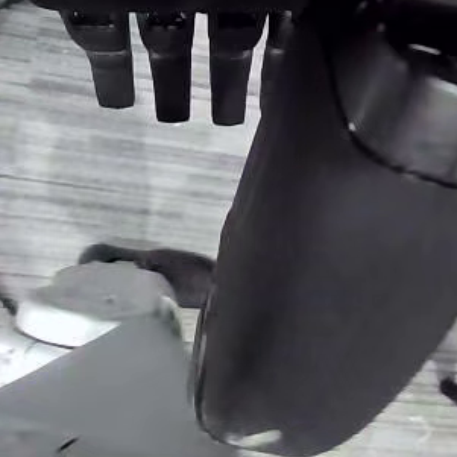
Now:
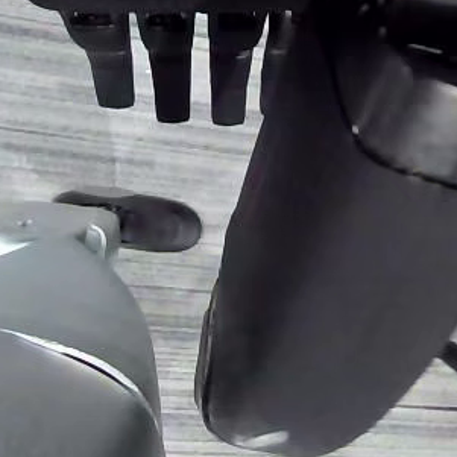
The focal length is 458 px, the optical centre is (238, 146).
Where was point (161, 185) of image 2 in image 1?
[189, 238]
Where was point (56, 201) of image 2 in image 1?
[88, 256]
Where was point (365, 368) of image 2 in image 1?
on the gripper
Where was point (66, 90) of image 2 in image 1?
[98, 143]
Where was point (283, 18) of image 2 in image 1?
on the gripper
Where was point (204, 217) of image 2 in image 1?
hidden
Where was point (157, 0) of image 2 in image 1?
on the gripper
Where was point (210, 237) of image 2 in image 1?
hidden
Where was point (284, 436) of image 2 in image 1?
on the gripper
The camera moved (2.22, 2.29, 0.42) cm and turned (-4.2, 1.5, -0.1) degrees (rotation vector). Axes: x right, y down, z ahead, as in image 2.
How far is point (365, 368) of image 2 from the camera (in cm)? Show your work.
Match in image 1: it moves with the camera, so can't triangulate
Estimated depth ≈ 8.1 cm
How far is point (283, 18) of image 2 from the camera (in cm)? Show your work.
Match in image 1: it moves with the camera, so can't triangulate
Estimated depth ≈ 12.1 cm
